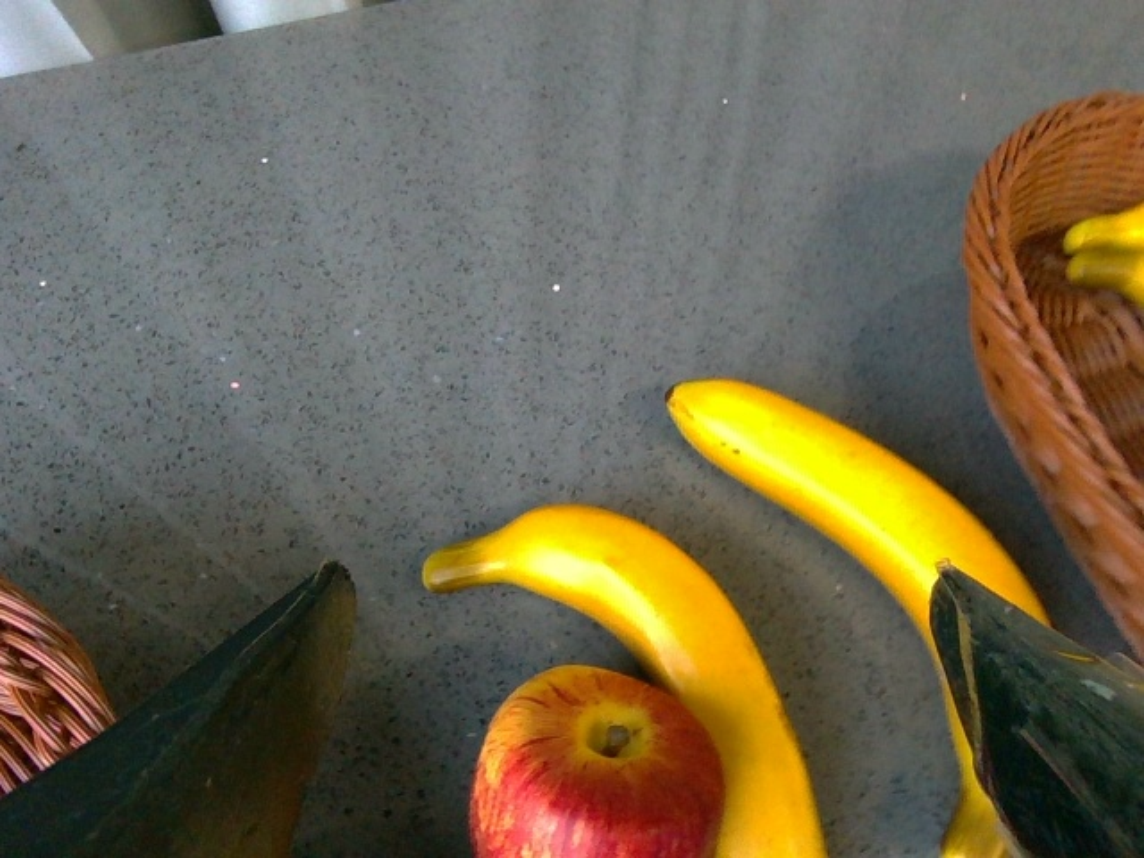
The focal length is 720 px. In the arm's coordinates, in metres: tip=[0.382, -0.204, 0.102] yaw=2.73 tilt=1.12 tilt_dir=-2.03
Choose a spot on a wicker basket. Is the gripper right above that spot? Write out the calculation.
Wicker basket: at (1091, 419)
Where the gripper would land: (561, 735)
Offset right in the picture ≈ 0.171 m
Offset up in the picture ≈ 0.098 m
Picture right, in the arm's axes = (cos(yaw), sin(yaw)) = (cos(2.73), sin(2.73)) = (-0.916, 0.400)
Picture up, in the arm's axes = (-sin(yaw), cos(yaw)) = (-0.400, -0.916)
Move = offset right × picture right + offset up × picture up = 0.171 × (-0.916, 0.400) + 0.098 × (-0.400, -0.916) = (-0.196, -0.021) m
New position = tip + move = (0.382, -0.204) + (-0.196, -0.021) = (0.186, -0.225) m
Distance to move = √((-0.196)² + (-0.021)²) = 0.197 m
Lined up (within 0.02 m)? 0.197 ≥ 0.02, so no
